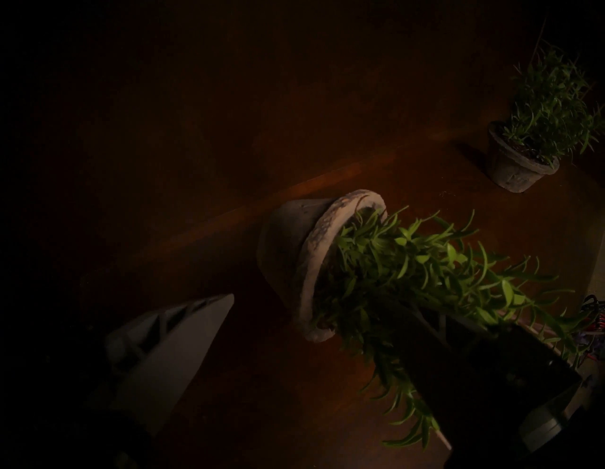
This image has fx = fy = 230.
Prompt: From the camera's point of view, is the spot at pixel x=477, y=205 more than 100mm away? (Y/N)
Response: Y.

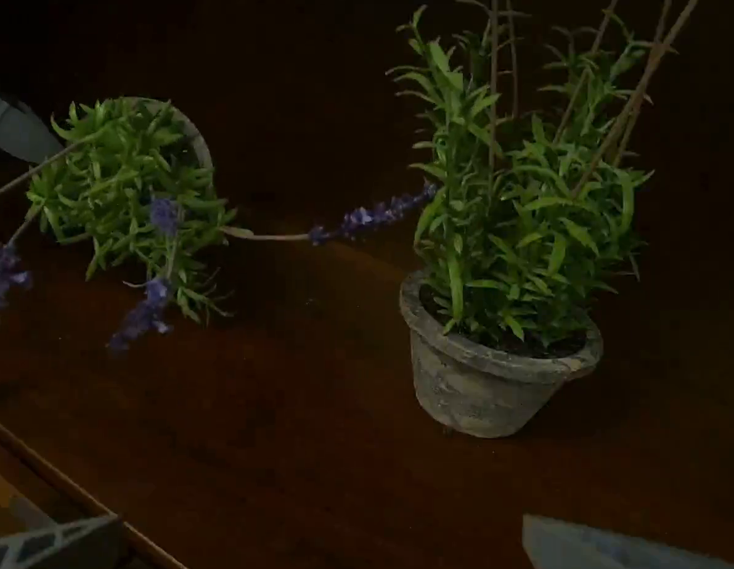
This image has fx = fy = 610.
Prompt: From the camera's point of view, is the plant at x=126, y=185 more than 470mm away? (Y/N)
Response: N.

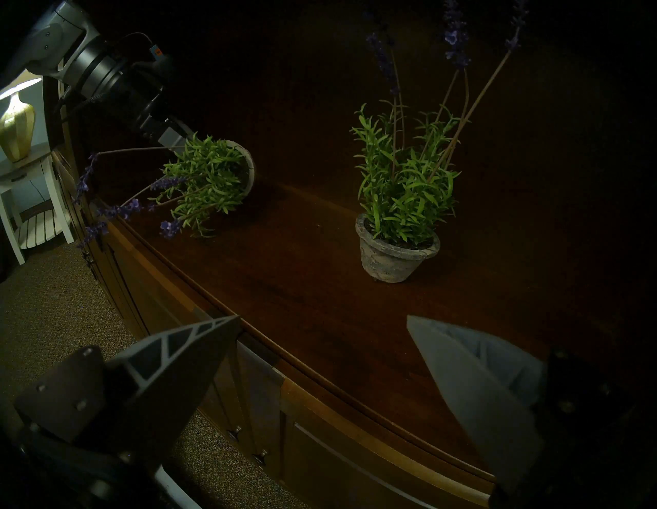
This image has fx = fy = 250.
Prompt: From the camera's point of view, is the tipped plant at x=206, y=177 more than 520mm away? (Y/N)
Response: N.

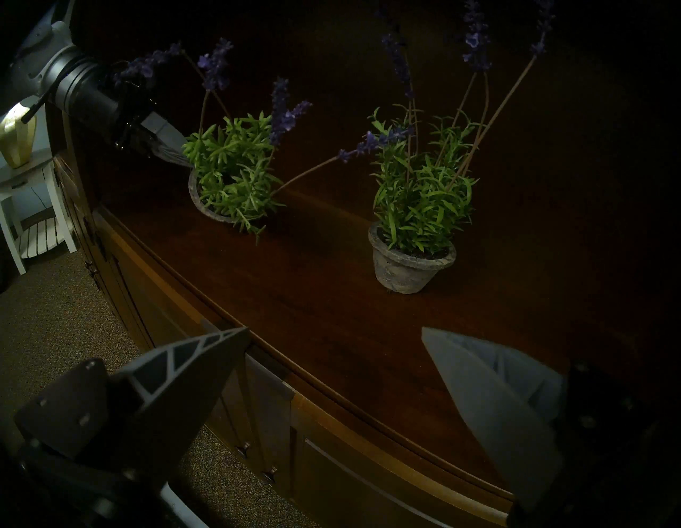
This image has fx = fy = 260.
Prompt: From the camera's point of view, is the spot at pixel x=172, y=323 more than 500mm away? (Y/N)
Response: N.

